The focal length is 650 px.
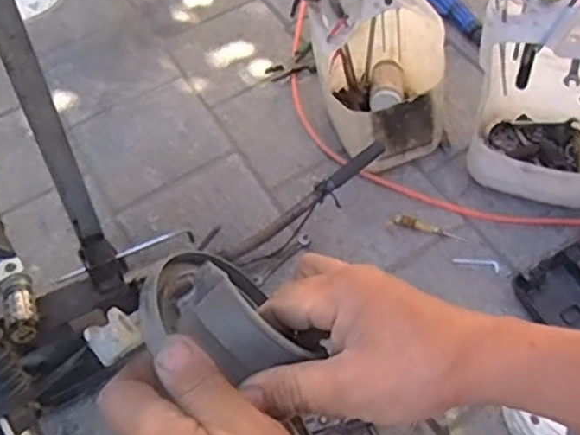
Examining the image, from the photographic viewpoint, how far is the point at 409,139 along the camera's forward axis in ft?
3.491

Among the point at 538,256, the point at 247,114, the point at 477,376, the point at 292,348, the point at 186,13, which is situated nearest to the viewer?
the point at 477,376

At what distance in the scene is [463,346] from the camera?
33.2 centimetres

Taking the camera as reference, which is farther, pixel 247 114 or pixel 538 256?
pixel 247 114

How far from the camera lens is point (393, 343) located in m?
0.335

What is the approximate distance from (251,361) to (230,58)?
1.085 meters

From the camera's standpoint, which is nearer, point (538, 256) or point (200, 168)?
point (538, 256)

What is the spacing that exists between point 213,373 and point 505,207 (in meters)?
0.820

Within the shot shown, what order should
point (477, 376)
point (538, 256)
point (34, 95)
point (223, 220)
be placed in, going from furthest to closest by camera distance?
point (223, 220) > point (538, 256) > point (34, 95) > point (477, 376)

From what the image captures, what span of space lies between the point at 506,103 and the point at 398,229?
320mm

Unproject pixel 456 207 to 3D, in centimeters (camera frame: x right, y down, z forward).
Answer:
(27.9, -1.7, 107.2)

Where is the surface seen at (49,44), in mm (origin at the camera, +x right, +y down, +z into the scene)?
(-540, -392, 1513)

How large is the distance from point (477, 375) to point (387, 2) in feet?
2.379

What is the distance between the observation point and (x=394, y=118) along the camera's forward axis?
40.28 inches

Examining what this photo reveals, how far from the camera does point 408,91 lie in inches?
46.98

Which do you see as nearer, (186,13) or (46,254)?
(46,254)

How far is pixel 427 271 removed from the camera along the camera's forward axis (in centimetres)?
100.4

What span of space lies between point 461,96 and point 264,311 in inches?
37.67

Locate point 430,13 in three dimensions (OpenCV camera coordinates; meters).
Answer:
(0.221, -0.320, 0.994)

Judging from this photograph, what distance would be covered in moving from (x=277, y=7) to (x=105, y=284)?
819 millimetres

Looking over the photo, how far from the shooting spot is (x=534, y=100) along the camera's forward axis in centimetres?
109.2

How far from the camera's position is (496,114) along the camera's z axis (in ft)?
3.829

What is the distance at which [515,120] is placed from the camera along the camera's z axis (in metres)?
1.146
